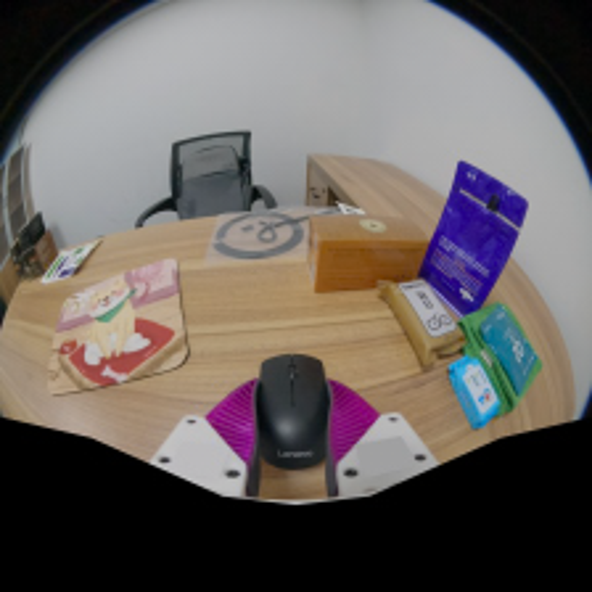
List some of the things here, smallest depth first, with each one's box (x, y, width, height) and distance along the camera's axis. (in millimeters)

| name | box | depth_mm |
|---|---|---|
| blue tissue packet | [449, 357, 51, 71] | 195 |
| brown clay package | [378, 280, 87, 90] | 211 |
| purple pouch bag | [420, 161, 109, 156] | 236 |
| wooden box | [307, 214, 121, 79] | 258 |
| black office chair | [135, 132, 143, 95] | 866 |

